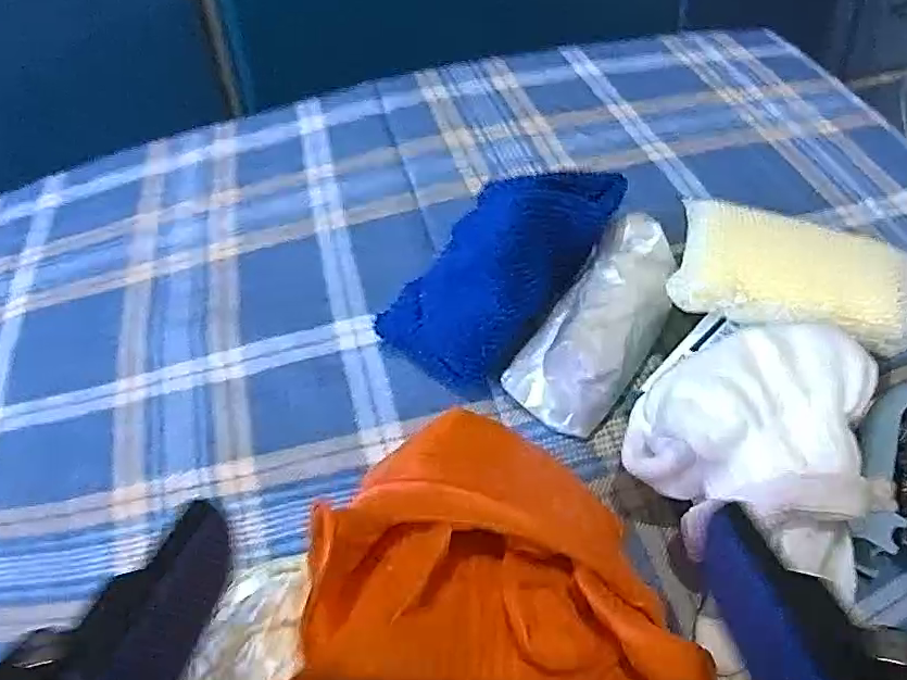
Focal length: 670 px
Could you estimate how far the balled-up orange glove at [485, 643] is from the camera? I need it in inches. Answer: 4.3 inches
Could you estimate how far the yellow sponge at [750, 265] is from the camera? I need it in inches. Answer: 7.5 inches
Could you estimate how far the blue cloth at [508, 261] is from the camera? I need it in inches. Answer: 7.5 inches
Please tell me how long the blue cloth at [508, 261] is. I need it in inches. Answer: 3.1 inches
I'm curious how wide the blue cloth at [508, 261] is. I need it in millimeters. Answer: 38 millimeters
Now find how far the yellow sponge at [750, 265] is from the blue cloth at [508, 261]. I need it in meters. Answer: 0.074 meters
